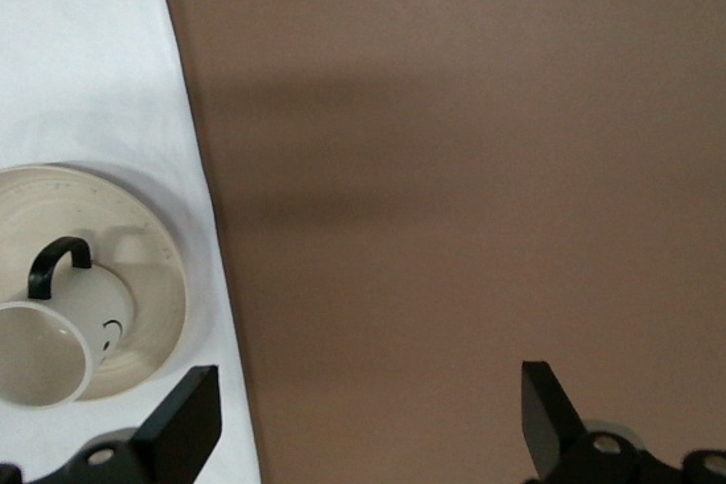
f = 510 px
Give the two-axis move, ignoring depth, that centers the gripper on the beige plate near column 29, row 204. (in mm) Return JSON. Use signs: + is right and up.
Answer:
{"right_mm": -318, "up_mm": 11}
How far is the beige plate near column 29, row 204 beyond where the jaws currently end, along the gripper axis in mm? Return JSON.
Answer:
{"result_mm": 289}
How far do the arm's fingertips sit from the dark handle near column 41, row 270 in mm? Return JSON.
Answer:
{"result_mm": 349}
